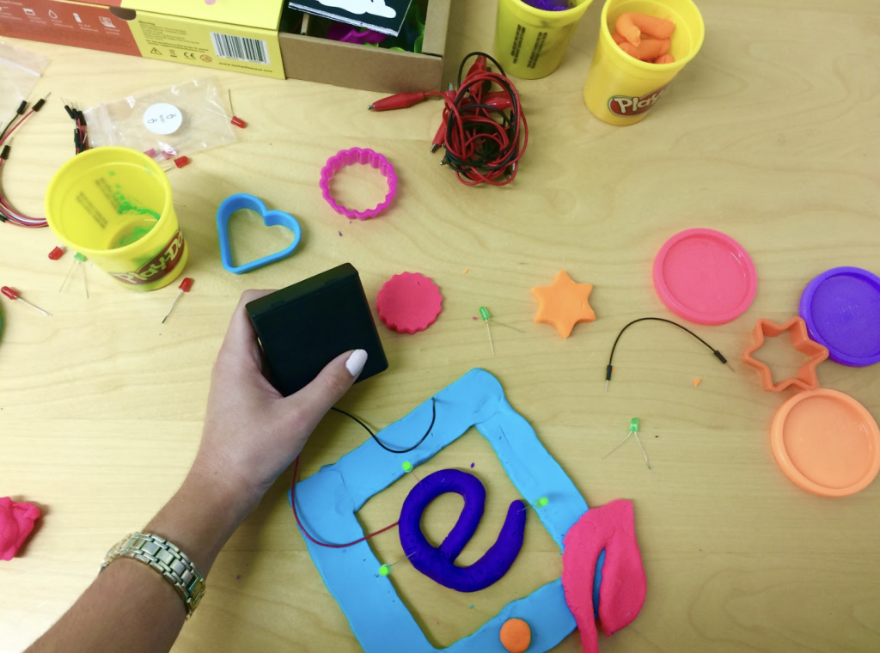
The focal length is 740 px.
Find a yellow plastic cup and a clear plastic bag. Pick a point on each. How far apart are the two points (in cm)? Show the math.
Yellow plastic cup: pixel (118, 216), depth ≈ 44.1 cm
Clear plastic bag: pixel (163, 120), depth ≈ 47.5 cm
Offset in the image plane ≈ 6.7 cm
Depth offset = 47.5 − 44.1 = 3.4 cm
Straight-line distance = √(offset in the image plane² + depth offset²) = √(6.7² + 3.4²) = 7.5 cm
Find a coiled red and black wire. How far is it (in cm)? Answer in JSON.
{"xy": [485, 125], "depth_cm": 47.2}
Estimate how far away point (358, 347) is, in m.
0.41
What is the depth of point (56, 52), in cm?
48.7
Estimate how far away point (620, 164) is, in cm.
49.4
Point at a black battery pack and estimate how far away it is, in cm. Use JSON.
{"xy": [316, 328], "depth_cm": 39.9}
